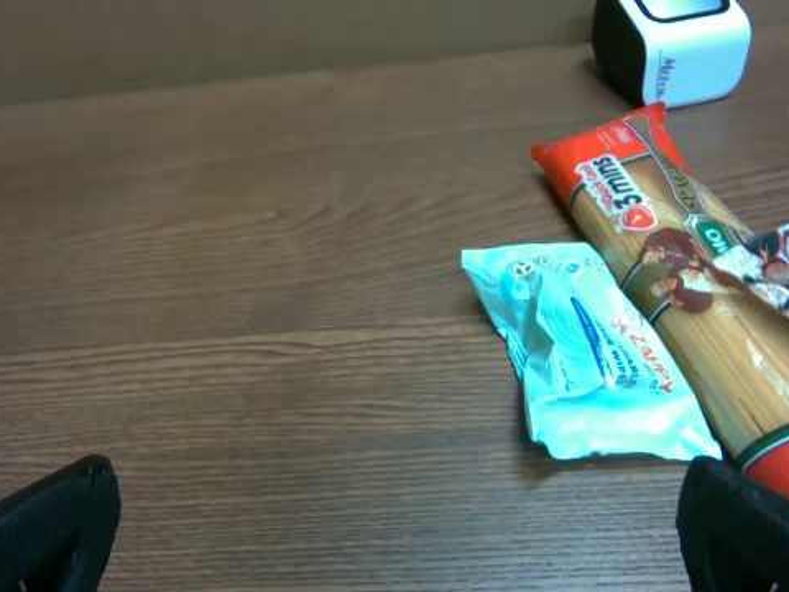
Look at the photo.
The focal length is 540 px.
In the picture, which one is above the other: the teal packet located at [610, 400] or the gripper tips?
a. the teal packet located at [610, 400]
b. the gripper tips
a.
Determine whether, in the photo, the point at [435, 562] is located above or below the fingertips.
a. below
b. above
a.
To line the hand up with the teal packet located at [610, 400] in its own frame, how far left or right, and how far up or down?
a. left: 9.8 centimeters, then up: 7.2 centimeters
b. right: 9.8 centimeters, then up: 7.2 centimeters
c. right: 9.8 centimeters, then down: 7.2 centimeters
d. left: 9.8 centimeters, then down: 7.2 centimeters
c.
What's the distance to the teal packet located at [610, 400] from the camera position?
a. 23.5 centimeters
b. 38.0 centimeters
a.
